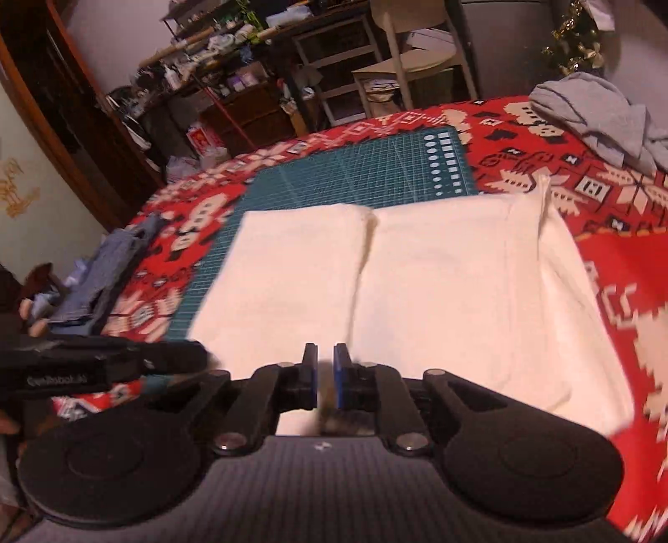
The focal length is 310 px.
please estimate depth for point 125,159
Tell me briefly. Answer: 196.8 centimeters or so.
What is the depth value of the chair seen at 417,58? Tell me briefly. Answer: Looks like 95.5 centimeters.
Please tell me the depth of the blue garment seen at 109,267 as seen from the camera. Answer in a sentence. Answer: I'd estimate 39.6 centimeters.
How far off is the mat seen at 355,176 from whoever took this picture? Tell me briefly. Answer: Maybe 34.2 centimeters.
